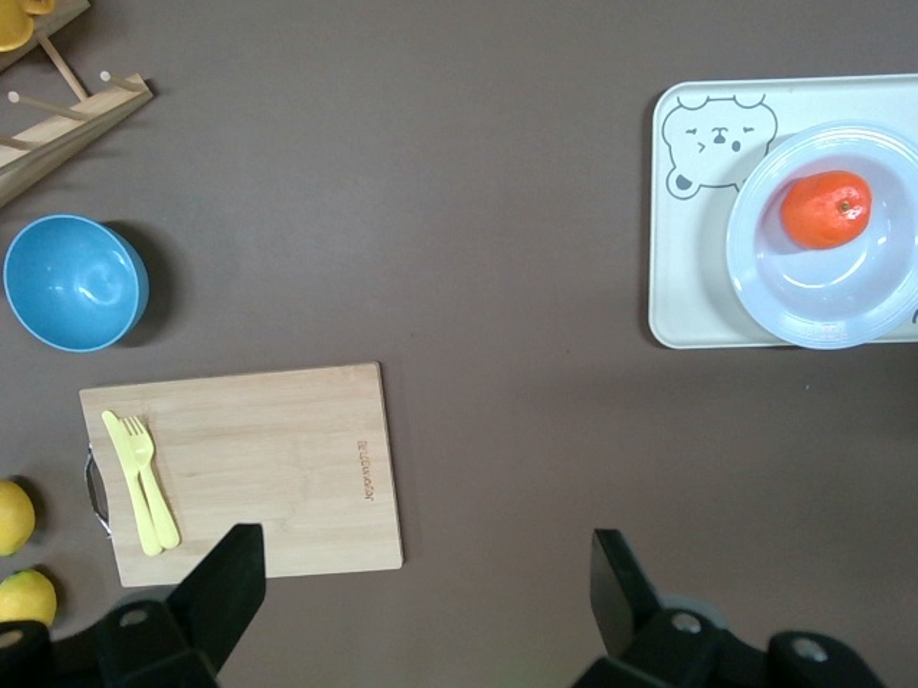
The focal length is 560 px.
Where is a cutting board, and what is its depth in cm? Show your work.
Pixel: (281, 452)
Edges: (104, 490), (390, 465)
Size in the image = sqrt((390 - 104)^2 + (490 - 465)^2) = 287 px
True size ≈ 32.6 cm
Depth = focal length * true size / size in the image = 560 * 32.6 / 287 = 63.6 cm
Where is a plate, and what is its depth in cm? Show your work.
Pixel: (839, 297)
Edges: (821, 125), (821, 349)
Size in the image = 349 - 125 = 224 px
True size ≈ 22.7 cm
Depth = focal length * true size / size in the image = 560 * 22.7 / 224 = 56.8 cm
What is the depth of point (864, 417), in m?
0.60
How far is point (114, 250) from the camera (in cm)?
57.0
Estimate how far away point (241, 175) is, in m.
0.57
